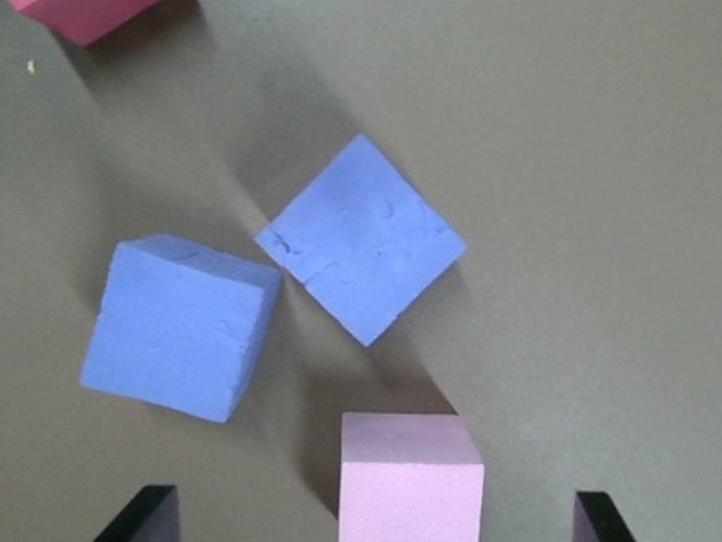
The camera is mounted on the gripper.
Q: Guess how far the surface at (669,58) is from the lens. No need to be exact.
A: 32 cm
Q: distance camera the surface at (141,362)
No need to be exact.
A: 27 cm
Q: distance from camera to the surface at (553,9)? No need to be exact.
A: 31 cm
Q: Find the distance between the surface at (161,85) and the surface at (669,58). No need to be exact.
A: 24 cm
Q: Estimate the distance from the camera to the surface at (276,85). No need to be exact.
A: 32 cm
